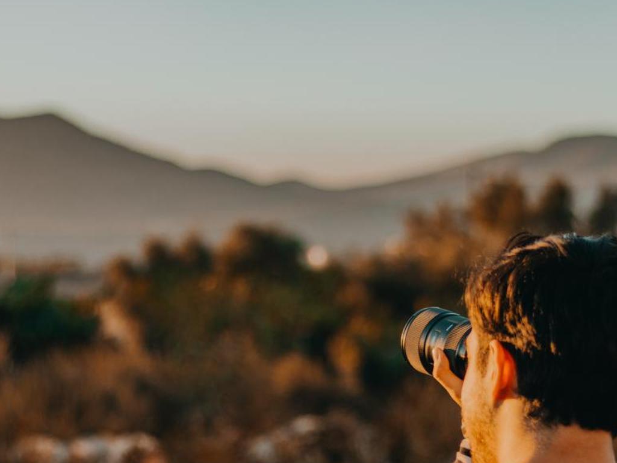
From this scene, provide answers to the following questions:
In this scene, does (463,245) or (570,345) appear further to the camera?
(463,245)

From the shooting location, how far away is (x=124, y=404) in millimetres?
11018

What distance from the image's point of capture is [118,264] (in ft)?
67.7

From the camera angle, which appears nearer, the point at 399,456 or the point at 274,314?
the point at 399,456

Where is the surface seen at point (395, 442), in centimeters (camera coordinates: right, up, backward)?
(65, -158, -963)

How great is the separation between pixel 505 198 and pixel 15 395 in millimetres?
10756

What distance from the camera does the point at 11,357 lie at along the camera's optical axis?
14.8m

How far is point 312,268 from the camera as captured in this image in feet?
58.8

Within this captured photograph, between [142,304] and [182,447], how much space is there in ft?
24.2

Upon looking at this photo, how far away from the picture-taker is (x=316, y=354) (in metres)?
14.8

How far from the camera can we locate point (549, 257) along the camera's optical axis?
118 centimetres

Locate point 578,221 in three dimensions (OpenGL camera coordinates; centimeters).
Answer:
(399, 15, -1911)

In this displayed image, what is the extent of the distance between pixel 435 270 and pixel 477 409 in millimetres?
15135

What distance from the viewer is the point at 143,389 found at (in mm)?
11910

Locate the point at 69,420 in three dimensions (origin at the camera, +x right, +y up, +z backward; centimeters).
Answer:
(-192, -152, -1036)

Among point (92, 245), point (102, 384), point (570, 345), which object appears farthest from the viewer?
point (92, 245)

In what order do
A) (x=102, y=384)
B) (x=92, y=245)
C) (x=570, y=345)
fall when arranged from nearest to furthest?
1. (x=570, y=345)
2. (x=102, y=384)
3. (x=92, y=245)

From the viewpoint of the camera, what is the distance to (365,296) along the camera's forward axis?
52.6 ft

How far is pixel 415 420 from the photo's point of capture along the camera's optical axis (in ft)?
30.6

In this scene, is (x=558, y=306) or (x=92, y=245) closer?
(x=558, y=306)

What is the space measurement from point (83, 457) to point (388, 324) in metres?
6.11

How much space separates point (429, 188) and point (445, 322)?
65.0 meters

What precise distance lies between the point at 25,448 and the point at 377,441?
2.62m
